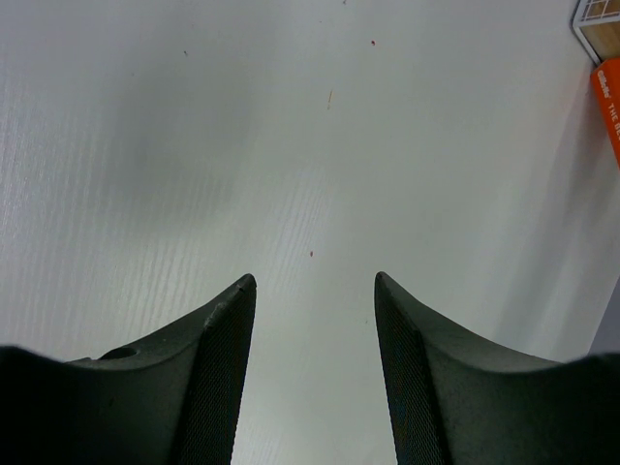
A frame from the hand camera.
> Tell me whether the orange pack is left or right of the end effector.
I'd say right.
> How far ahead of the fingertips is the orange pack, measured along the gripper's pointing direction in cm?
Estimated 26.3 cm.
